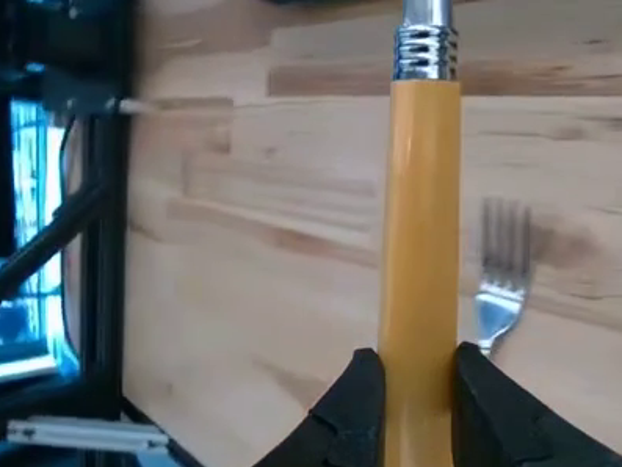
Q1. Assuming grippers parked at each side edge of the image and the closer one picks things up, will the left gripper pick up the orange handle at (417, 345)?
A1. No

Q2. If the photo were rotated 180 degrees, which side would the orange handle end up on, left or right?
A2. Left

